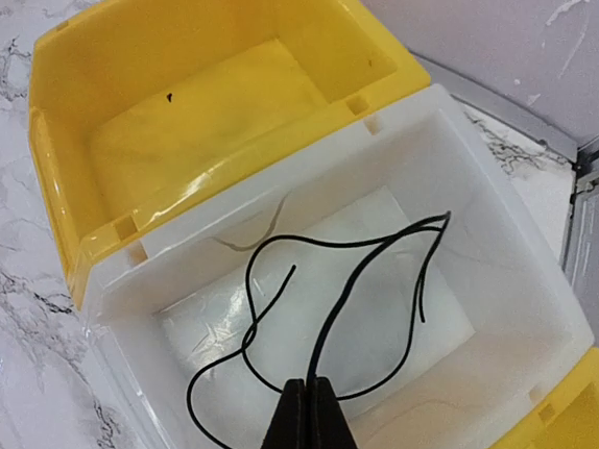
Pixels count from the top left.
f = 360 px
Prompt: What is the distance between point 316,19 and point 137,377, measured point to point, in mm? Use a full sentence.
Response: Point 137,377 lies at a distance from point 316,19 of about 180 mm.

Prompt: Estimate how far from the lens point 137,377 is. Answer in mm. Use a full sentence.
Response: The z-distance from the camera to point 137,377 is 127 mm.

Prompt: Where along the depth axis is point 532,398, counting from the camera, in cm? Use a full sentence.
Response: The camera sees point 532,398 at a depth of 9.7 cm.

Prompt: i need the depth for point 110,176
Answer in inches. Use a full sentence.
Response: The distance between the lens and point 110,176 is 7.5 in.

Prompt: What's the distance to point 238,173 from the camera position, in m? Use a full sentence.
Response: In camera coordinates, point 238,173 has a depth of 0.113 m.

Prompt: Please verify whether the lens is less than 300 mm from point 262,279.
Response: yes

